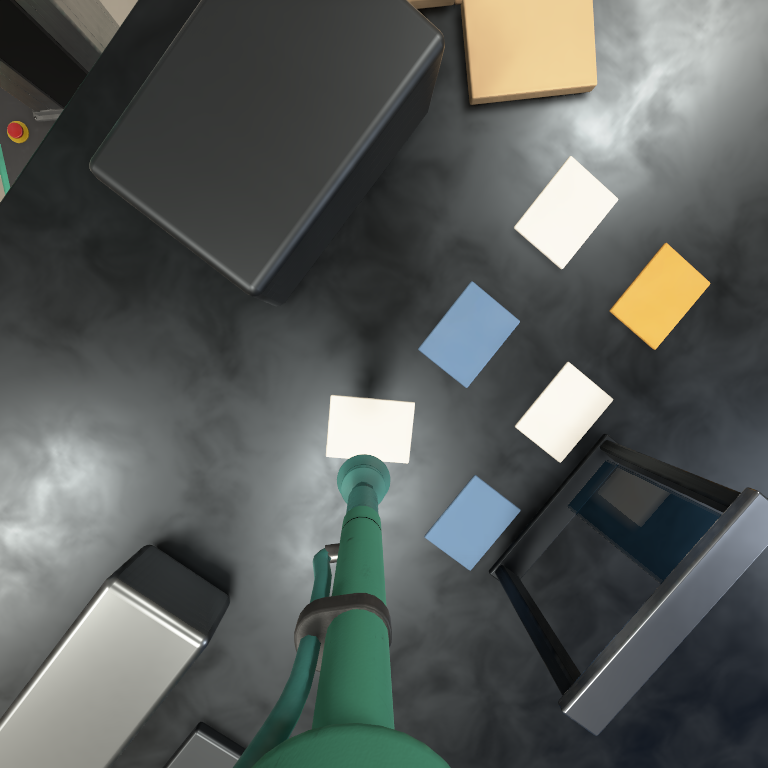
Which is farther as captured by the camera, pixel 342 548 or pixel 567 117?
pixel 567 117

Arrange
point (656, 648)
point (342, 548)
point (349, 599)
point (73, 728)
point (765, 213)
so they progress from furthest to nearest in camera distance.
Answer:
point (765, 213)
point (73, 728)
point (656, 648)
point (342, 548)
point (349, 599)

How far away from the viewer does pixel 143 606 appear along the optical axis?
29.4 centimetres

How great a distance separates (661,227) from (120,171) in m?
0.442

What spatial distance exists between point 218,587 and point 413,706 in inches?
9.38

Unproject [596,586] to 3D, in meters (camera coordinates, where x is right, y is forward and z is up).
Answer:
(0.218, 0.373, -0.208)

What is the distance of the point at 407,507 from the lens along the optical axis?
35.6 centimetres

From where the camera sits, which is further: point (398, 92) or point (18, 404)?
point (18, 404)

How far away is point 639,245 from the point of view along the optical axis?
33.8 cm

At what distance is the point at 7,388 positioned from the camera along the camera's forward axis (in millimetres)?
328

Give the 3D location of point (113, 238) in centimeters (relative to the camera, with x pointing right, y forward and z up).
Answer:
(-23.8, 31.8, 12.8)

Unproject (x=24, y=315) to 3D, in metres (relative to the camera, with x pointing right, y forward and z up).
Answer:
(-0.320, 0.322, 0.061)

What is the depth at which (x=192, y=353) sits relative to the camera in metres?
0.332

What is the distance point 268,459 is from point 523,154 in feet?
1.194

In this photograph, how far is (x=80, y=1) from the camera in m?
0.652

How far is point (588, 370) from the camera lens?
34.8 cm

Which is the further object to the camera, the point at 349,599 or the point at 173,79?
the point at 173,79

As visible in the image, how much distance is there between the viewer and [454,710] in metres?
0.381

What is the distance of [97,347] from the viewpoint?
32.8 cm

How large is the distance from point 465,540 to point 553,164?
361 mm

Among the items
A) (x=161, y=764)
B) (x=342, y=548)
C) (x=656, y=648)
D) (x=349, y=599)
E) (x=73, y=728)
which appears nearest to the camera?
(x=349, y=599)

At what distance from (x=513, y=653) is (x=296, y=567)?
0.797ft

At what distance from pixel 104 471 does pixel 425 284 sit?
347mm
